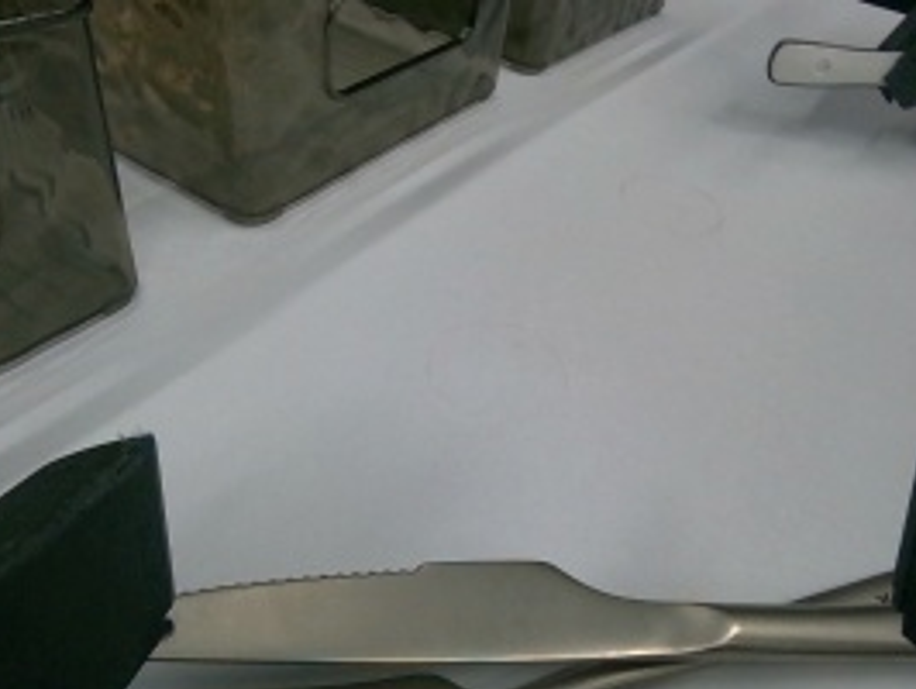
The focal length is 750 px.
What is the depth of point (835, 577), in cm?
17.8
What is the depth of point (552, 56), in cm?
35.0
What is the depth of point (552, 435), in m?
0.196
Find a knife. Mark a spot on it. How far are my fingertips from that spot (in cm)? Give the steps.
Where the fingertips would meet: at (528, 463), depth: about 11.4 cm
Knife: at (445, 611), depth: about 13.9 cm
Forward = object depth - fingertip depth = 13.9 - 11.4 = 2.5 cm
Right of the fingertips: about -1.3 cm
Down from the fingertips: about 2.9 cm
Straight-line distance = sqrt(forward^2 + right^2 + down^2) = sqrt(2.5^2 + (-1.3)^2 + 2.9^2) = 4.0 cm
